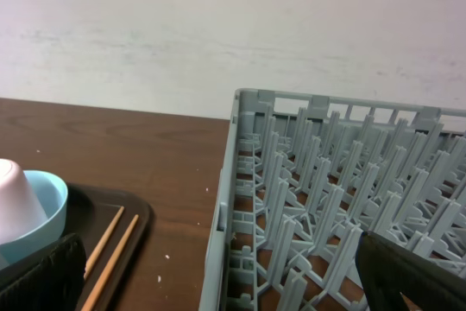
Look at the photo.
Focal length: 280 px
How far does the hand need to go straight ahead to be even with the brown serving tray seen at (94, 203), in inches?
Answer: The fingertips would draw even with the brown serving tray seen at (94, 203) after a forward move of 8.8 inches.
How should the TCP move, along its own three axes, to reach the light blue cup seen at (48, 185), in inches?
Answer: The fingertips will meet the light blue cup seen at (48, 185) after a gripper-frame move of 7.7 inches to the left, 3.9 inches down and 8.2 inches forward.
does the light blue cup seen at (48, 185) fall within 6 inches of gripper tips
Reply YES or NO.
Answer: NO.
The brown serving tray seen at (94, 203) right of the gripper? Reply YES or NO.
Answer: NO.
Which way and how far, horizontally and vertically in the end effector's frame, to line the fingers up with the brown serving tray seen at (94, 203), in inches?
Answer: The alignment correction needed for the brown serving tray seen at (94, 203) in the gripper's own frame is 6.0 inches to the left and 5.2 inches down.
